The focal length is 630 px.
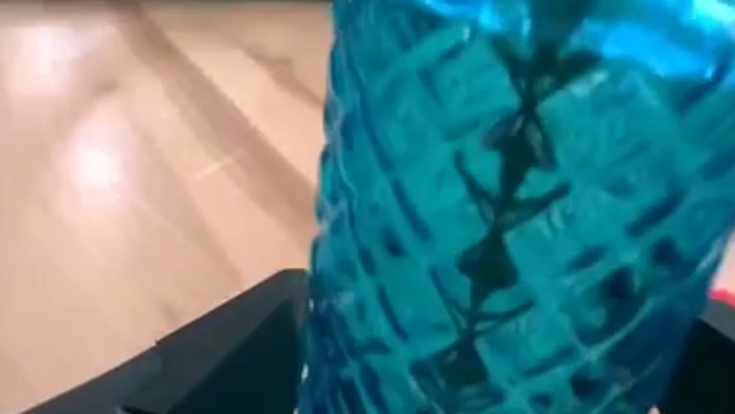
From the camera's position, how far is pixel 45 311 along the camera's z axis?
0.583 feet

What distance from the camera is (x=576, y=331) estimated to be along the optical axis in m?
0.07

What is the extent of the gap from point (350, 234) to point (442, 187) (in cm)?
1.5

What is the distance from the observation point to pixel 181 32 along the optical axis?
41.4cm

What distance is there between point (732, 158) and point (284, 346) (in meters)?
0.06

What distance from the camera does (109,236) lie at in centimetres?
21.1

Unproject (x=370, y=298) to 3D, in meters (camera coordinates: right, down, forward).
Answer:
(0.001, 0.011, 0.075)

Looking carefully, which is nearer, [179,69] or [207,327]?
[207,327]

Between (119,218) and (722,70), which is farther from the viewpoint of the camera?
(119,218)

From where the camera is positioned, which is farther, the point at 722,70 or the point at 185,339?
the point at 185,339

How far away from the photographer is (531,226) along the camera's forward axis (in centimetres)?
6.2

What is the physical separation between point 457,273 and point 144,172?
0.21 metres

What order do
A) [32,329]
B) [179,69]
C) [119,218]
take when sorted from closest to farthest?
[32,329] < [119,218] < [179,69]

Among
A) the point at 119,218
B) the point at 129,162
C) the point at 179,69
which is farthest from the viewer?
the point at 179,69

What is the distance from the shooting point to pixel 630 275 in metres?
0.06

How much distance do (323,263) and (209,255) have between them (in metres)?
0.13

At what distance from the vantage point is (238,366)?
0.247 feet

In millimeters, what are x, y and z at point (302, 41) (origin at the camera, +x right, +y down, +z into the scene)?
(-43, -112, 426)

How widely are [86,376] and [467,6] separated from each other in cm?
14.1

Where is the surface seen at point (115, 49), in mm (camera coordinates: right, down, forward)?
(-143, -91, 369)

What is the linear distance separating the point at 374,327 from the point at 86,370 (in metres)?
0.11

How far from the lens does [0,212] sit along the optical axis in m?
0.22

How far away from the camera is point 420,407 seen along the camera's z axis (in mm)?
77
